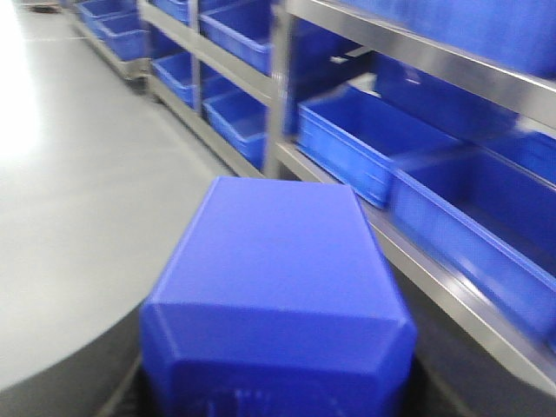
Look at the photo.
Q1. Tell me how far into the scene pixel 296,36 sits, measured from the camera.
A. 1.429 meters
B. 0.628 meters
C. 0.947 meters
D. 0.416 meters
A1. A

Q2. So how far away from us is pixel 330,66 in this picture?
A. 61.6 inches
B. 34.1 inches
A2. A

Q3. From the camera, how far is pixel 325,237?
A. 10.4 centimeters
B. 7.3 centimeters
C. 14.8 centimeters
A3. A

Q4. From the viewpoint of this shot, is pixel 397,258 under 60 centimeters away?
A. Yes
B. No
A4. B

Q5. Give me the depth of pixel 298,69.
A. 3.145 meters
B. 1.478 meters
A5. B

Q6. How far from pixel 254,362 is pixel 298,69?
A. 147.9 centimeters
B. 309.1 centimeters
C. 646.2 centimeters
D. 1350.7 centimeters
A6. A

